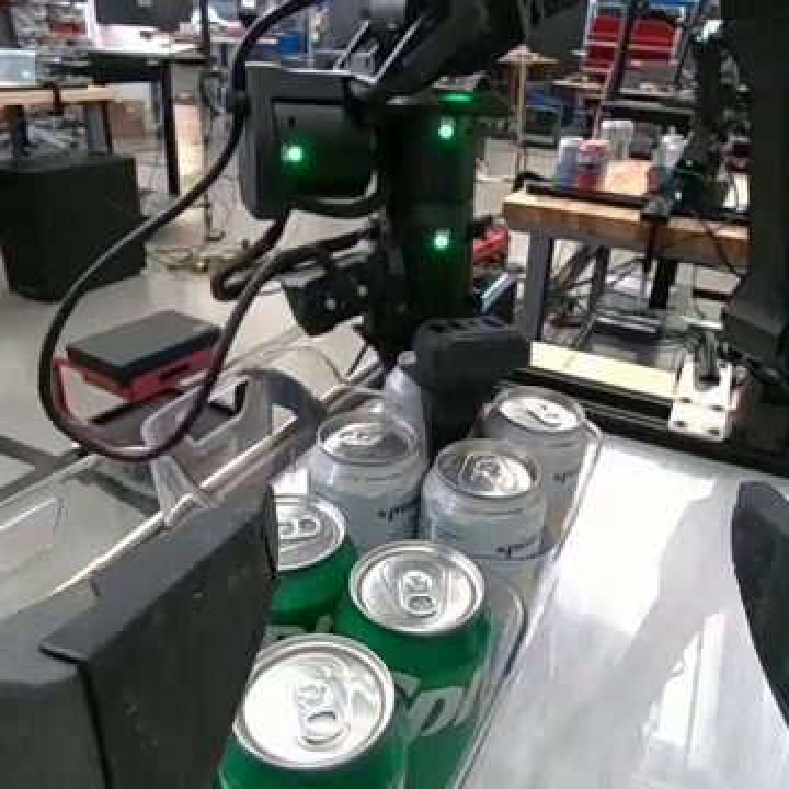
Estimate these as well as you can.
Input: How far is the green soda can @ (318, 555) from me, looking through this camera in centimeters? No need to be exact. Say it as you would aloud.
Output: Thirty centimetres.
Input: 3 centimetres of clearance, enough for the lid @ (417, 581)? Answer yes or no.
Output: No.
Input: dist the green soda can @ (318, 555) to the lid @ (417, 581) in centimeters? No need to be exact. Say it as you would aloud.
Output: Four centimetres.
